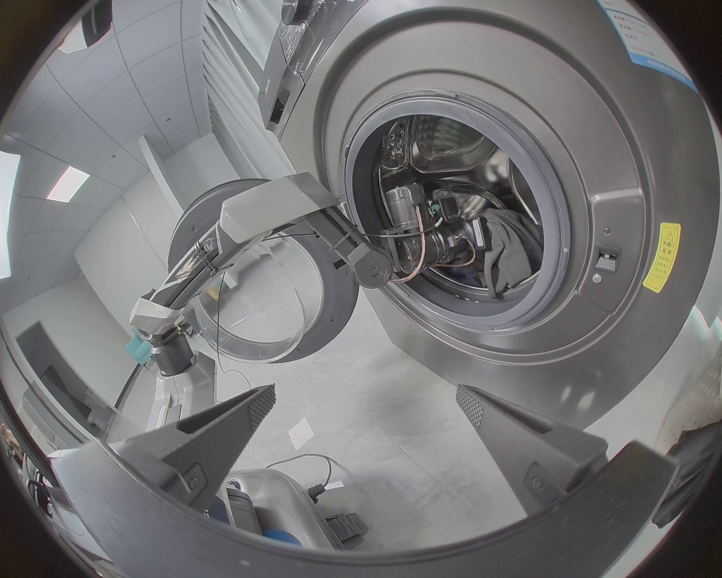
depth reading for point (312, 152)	298 mm
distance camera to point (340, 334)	900 mm
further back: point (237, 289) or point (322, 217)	point (237, 289)
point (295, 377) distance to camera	799 mm
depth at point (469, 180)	399 mm
